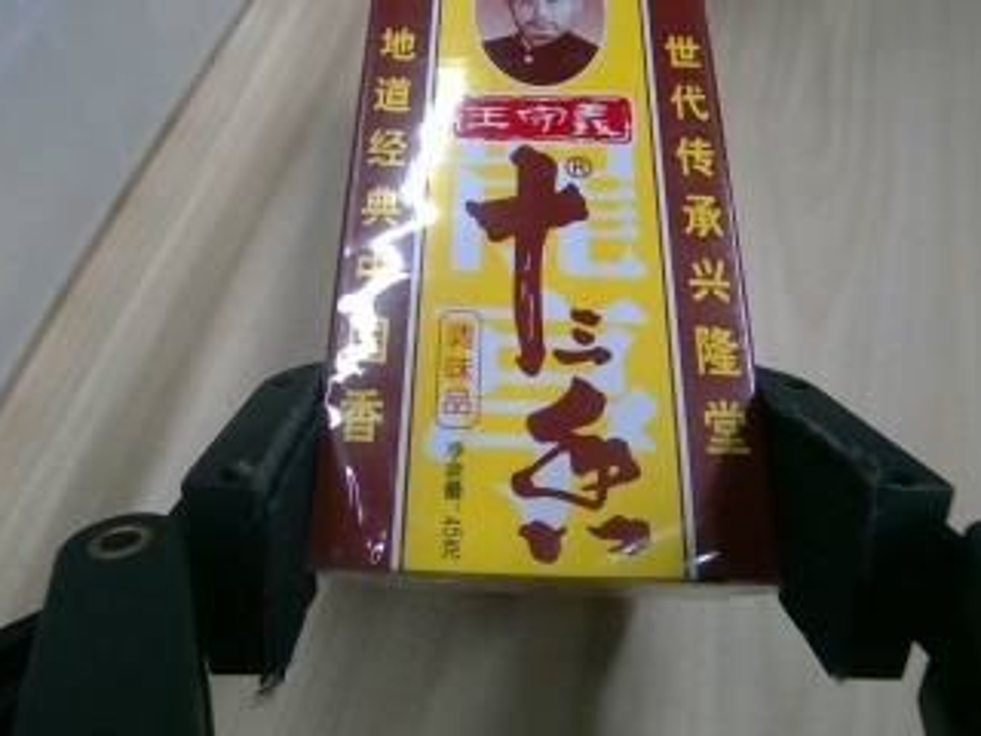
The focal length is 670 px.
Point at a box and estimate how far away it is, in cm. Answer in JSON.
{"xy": [541, 452], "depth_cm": 7.6}
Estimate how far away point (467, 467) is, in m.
0.075
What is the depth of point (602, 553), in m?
0.072
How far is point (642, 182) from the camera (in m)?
0.090
